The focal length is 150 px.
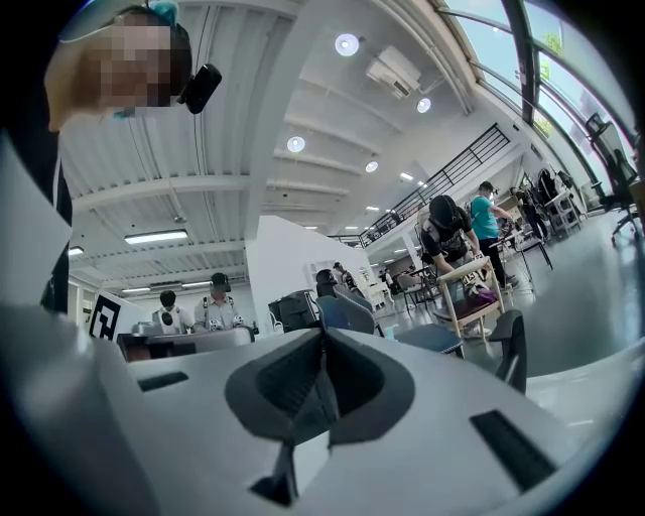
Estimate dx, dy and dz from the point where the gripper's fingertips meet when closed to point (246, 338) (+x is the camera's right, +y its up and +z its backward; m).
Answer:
(-0.069, -0.031, -0.029)

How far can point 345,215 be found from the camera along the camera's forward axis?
8.34 metres

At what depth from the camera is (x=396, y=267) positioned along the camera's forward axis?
24.674 feet

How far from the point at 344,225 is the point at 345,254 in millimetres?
4043

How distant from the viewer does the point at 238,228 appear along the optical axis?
9.319ft

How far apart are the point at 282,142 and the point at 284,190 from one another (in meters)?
2.21

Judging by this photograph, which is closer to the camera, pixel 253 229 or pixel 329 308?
pixel 329 308

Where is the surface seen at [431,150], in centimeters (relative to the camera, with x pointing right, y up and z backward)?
(399.1, 379.4, -411.0)

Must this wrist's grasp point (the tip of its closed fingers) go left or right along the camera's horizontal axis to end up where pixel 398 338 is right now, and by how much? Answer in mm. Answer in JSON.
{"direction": "right", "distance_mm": 432}

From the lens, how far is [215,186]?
1578mm

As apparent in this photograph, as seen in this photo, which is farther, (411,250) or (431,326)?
(411,250)

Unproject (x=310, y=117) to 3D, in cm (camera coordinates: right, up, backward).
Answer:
(-31.1, 431.4, -376.8)

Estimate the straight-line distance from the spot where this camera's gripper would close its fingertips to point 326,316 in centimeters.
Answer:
134.4

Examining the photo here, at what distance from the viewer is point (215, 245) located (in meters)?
3.01

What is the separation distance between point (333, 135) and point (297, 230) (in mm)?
3597

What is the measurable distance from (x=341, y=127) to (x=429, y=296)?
18.897 feet

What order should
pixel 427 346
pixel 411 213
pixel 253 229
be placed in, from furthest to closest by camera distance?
pixel 411 213
pixel 253 229
pixel 427 346

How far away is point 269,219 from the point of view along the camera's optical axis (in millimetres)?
4114

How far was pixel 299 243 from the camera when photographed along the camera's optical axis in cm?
426.0

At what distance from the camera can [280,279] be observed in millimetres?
3315

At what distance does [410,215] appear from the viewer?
5.37 metres

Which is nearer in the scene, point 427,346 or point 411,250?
point 427,346

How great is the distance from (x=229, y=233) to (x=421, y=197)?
6309mm

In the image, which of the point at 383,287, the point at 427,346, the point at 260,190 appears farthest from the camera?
the point at 383,287

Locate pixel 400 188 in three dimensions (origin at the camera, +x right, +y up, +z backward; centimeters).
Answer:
(413.1, 347.9, -701.0)

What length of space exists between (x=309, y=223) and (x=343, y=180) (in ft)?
9.63

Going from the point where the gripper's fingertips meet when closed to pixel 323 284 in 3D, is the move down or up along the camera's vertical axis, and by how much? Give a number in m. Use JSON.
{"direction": "down", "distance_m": 0.285}
